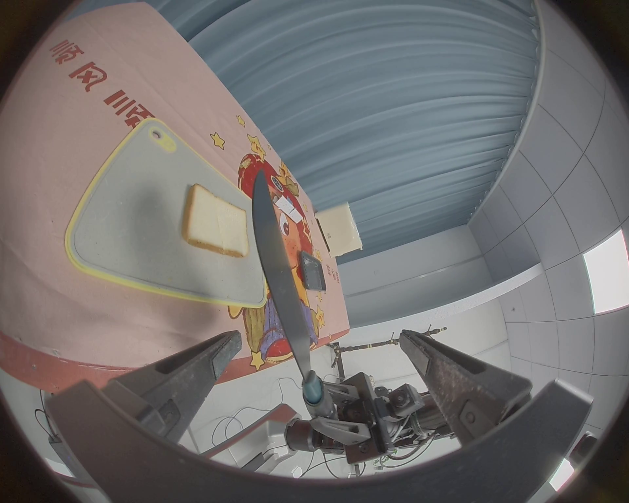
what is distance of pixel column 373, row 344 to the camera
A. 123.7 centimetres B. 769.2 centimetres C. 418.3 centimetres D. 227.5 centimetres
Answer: D
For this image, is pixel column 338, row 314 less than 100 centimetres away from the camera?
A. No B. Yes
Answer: B
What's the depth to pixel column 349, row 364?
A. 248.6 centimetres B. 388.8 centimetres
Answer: A
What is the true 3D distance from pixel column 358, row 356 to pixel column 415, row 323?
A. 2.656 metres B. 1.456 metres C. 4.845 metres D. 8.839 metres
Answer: B
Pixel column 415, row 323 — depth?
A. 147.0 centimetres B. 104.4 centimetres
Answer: A
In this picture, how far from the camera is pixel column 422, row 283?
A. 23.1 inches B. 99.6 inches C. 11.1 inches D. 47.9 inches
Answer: B
